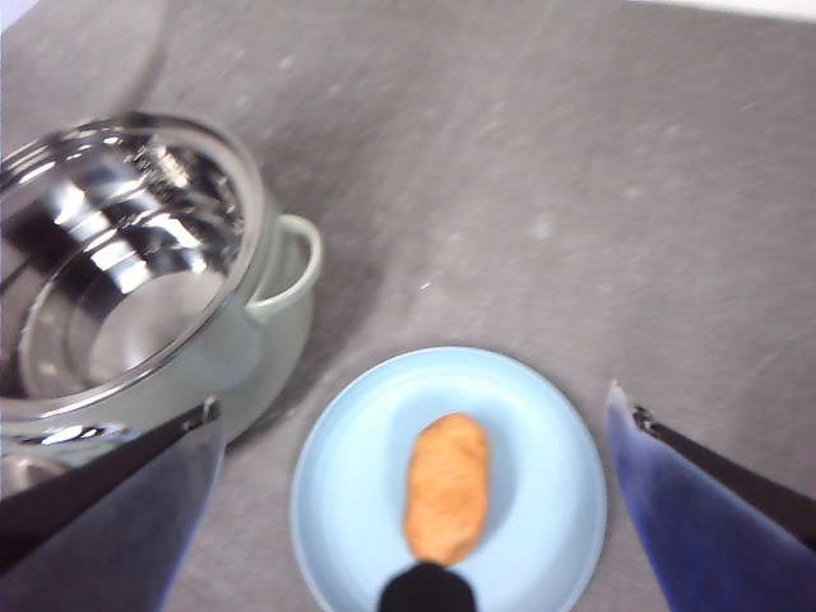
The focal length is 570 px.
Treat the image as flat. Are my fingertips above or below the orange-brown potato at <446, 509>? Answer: above
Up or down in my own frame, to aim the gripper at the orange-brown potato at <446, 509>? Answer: down
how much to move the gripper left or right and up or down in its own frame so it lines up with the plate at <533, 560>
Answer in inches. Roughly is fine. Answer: right: 3 in and down: 8 in
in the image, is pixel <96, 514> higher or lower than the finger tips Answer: lower
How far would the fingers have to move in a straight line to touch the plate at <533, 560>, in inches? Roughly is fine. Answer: about 11 in
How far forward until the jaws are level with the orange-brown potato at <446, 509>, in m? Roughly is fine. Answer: about 0.15 m
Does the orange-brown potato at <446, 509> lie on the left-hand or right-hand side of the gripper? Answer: right
